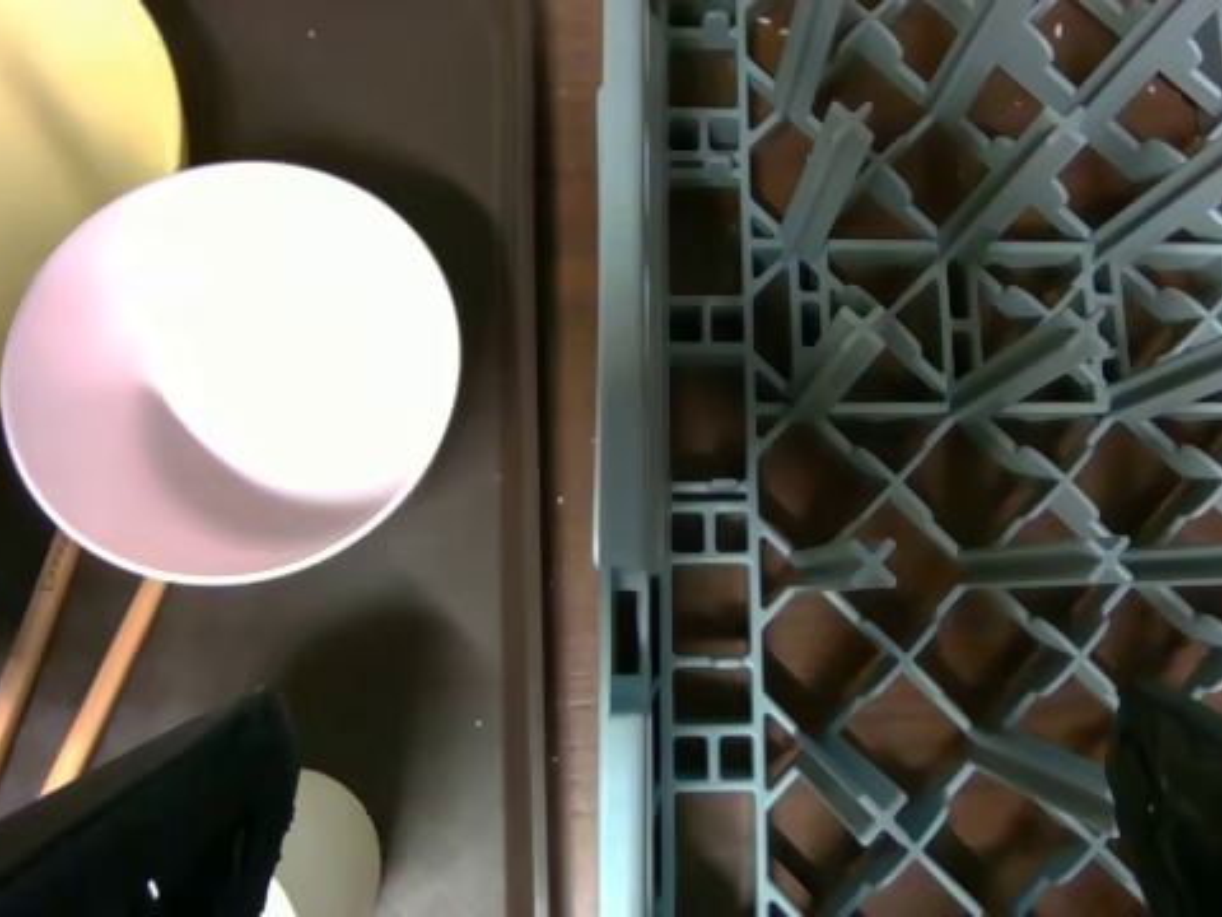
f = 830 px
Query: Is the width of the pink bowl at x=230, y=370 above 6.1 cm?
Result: Yes.
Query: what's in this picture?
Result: a close view from above of a dark tray holding a pale pink bowl, a yellowish dish, a pale rounded object and two wooden sticks, next to a grey plastic rack with rows of prongs on a brown wooden surface, with dark gripper fingers at the bottom corners.
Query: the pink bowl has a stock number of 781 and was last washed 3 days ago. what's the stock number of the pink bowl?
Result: it's 781
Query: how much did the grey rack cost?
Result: i can't tell its price from a photo.
